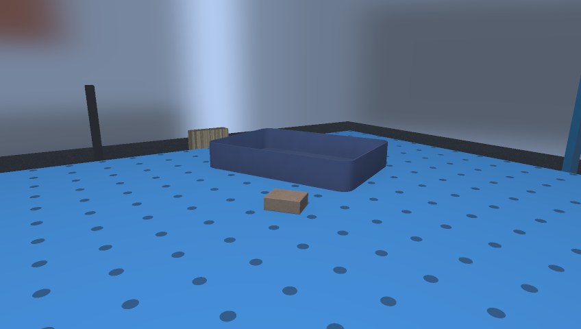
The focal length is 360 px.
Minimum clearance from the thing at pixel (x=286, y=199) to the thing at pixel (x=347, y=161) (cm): 7.6 cm
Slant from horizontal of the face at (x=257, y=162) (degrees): 90 deg
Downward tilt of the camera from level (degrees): 15 deg
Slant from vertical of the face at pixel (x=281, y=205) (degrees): 0 deg
